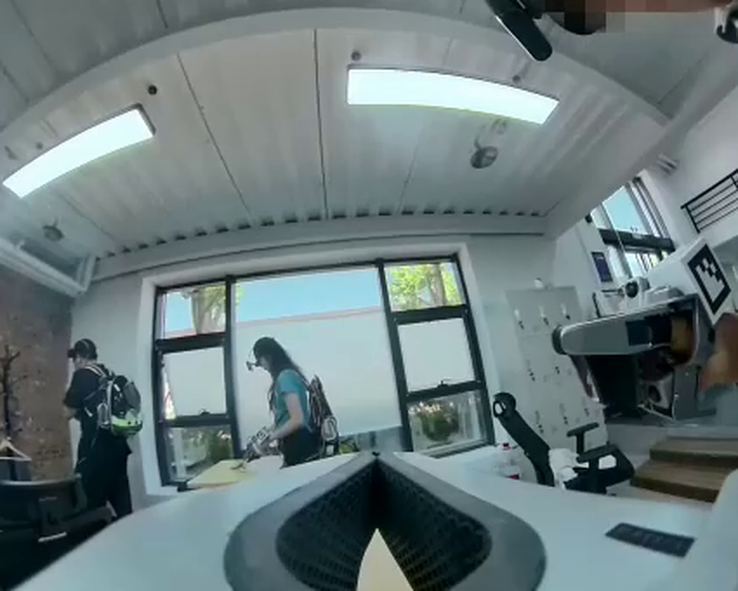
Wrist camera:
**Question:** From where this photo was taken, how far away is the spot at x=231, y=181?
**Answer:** ~6.3 feet

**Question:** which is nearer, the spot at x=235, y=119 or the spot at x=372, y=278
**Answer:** the spot at x=235, y=119

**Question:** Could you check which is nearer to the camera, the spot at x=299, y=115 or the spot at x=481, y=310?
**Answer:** the spot at x=299, y=115

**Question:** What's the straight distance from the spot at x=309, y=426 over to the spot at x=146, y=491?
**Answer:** ~6.6 feet

